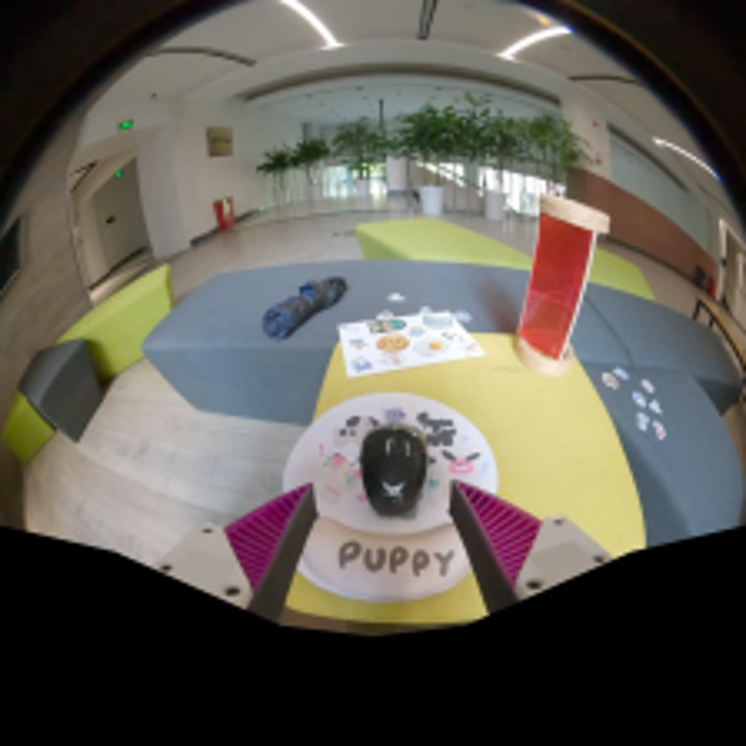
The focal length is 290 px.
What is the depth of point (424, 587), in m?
0.180
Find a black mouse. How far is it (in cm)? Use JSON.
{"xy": [391, 457], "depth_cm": 24.9}
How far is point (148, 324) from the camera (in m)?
1.178
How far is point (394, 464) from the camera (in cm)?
24.5
